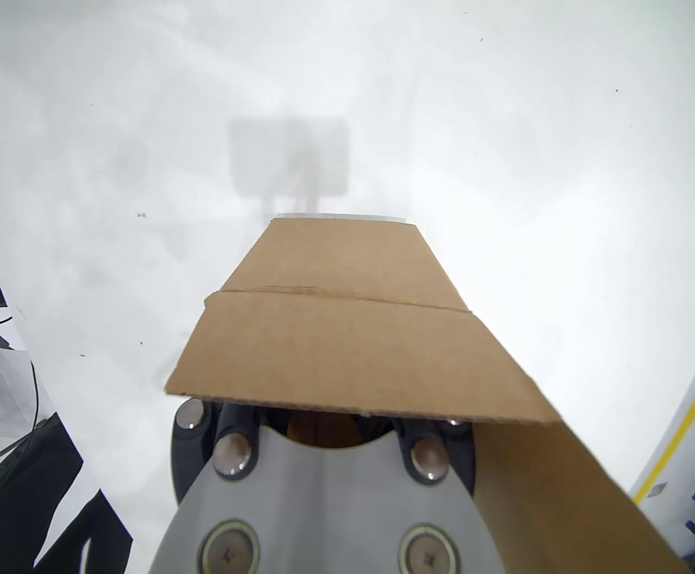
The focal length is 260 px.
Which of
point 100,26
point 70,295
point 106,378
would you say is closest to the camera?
point 100,26

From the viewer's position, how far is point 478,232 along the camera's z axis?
0.171 meters

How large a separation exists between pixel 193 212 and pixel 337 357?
0.473 feet

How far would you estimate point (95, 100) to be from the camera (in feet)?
0.449

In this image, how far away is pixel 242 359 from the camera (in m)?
0.064

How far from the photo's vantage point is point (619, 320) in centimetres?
19.4

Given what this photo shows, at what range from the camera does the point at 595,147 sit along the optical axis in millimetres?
157

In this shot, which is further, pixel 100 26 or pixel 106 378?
pixel 106 378

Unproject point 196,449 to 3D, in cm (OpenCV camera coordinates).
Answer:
(-3.7, 4.5, 6.2)

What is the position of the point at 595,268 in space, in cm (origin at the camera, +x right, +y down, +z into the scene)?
(18.5, -0.2, 18.1)

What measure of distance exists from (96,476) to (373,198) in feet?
1.215

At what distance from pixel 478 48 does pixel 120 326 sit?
0.961ft

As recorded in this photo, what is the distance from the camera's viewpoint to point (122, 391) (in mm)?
197

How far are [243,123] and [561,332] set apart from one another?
26.9 centimetres

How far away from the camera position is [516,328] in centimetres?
19.3

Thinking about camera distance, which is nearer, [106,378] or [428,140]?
[428,140]

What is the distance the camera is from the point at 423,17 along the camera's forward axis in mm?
134

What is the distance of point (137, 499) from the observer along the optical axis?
0.238m

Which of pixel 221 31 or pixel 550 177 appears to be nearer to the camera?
pixel 221 31

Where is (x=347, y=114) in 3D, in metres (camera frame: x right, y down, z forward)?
(0.002, -0.089, 0.148)

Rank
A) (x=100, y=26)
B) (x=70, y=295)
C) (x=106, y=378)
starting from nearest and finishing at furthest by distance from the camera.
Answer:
(x=100, y=26), (x=70, y=295), (x=106, y=378)

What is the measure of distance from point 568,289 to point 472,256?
8.4 centimetres

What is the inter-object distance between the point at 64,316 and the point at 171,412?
108mm
